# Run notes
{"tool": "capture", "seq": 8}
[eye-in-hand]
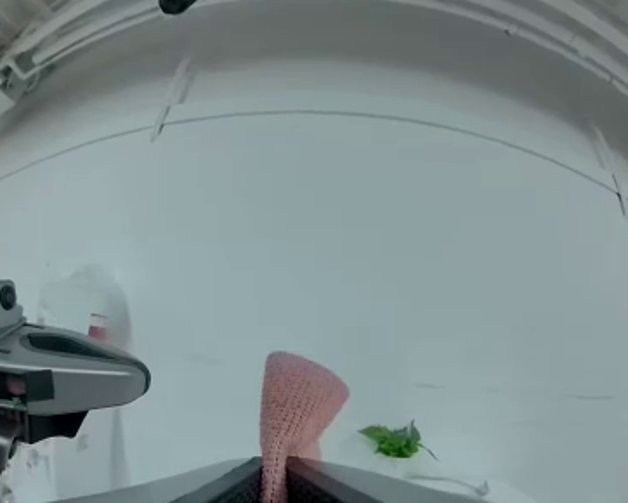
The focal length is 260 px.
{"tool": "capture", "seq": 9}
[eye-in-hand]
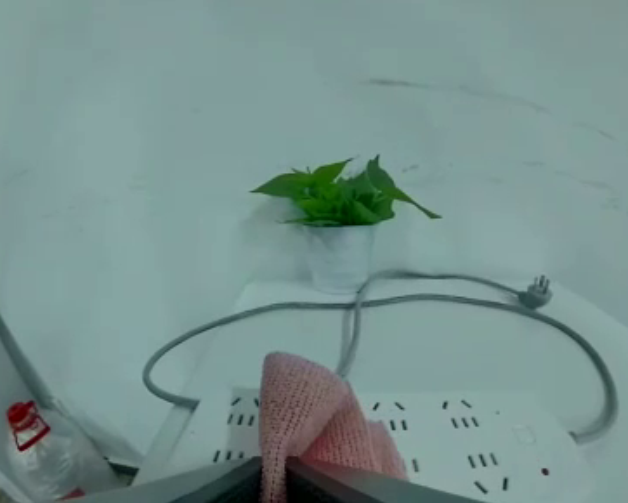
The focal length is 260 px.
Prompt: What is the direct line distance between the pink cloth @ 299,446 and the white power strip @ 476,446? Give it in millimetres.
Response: 96 millimetres

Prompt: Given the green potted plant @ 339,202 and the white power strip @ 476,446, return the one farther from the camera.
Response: the green potted plant

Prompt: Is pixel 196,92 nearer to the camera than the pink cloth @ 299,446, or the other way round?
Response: the pink cloth @ 299,446

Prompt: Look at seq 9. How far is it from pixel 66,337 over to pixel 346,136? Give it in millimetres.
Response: 796 millimetres

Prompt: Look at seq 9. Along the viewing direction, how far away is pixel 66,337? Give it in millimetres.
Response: 491 millimetres

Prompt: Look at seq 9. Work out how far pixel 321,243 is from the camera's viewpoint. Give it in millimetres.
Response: 361 millimetres

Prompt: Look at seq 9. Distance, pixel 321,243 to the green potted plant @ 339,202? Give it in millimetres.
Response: 59 millimetres

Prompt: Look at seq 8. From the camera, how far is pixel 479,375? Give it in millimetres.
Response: 779 millimetres

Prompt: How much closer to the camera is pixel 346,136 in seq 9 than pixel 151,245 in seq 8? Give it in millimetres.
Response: 568 millimetres

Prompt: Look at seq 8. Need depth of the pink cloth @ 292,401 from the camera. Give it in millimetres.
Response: 90 millimetres

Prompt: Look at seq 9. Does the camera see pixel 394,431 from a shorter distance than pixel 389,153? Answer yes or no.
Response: yes

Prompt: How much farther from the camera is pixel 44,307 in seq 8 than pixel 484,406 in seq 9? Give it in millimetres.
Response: 757 millimetres

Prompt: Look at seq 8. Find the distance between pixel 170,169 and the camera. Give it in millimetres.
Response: 1132 millimetres

